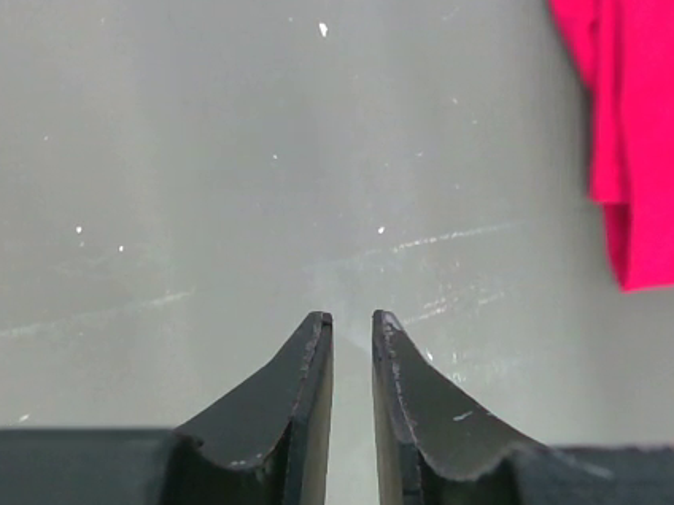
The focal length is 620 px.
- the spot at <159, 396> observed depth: 12 inches
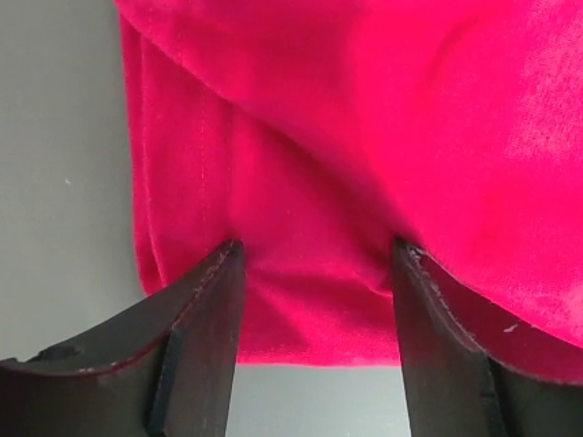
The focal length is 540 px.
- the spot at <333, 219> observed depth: 6 inches
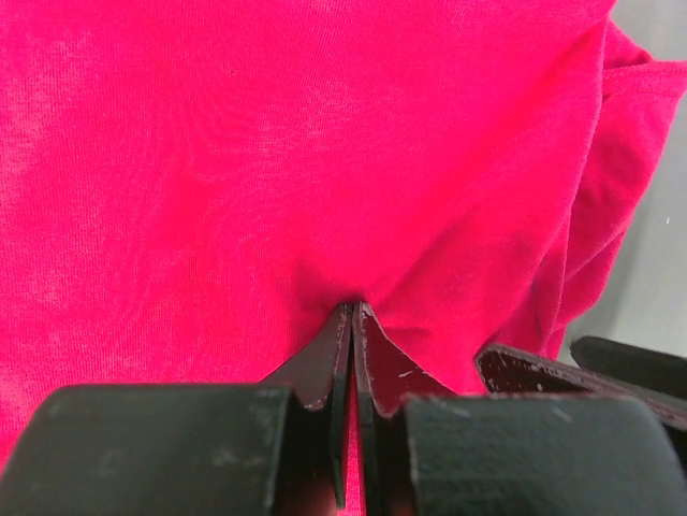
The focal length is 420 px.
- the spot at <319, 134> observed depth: 5 inches
